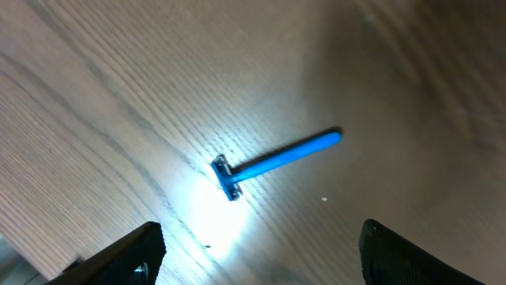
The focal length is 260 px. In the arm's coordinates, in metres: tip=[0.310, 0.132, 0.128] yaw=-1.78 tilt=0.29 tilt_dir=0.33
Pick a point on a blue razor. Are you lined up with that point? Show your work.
Blue razor: at (272, 161)
Where the gripper would land: (278, 150)
Error right in the picture: about -0.005 m
Error up in the picture: about -0.009 m
Picture right, in the arm's axes = (cos(yaw), sin(yaw)) = (cos(-1.78), sin(-1.78)) = (-0.208, -0.978)
Picture up, in the arm's axes = (-sin(yaw), cos(yaw)) = (0.978, -0.208)
Move = error right * picture right + error up * picture up = -0.005 * (-0.208, -0.978) + (-0.009) * (0.978, -0.208) = (-0.008, 0.007) m
Goal = tip + move = (0.310, 0.132) + (-0.008, 0.007) = (0.302, 0.139) m
Length of the move = sqrt((-0.008)^2 + 0.007^2) = 0.011 m
Lined up (within 0.02 m)? 0.011 < 0.02, so yes
